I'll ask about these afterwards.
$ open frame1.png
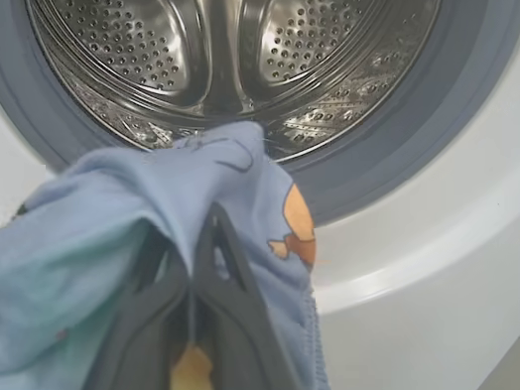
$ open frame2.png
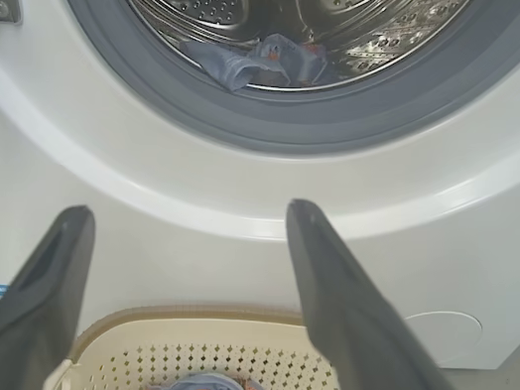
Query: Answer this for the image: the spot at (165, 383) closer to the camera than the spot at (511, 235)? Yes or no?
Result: No.
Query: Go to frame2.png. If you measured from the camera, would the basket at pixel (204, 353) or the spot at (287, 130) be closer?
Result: The spot at (287, 130).
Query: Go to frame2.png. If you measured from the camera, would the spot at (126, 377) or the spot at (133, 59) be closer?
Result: The spot at (133, 59).
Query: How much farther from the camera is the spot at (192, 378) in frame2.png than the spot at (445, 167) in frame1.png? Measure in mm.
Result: 108 millimeters.
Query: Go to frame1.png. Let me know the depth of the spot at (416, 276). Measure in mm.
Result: 358 millimeters.
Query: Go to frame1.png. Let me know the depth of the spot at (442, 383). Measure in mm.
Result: 428 millimeters.
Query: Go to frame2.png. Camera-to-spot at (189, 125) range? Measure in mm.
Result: 341 millimeters.
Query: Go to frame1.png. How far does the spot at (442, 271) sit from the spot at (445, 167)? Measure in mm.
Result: 78 millimeters.
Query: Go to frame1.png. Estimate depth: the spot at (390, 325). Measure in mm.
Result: 381 millimeters.
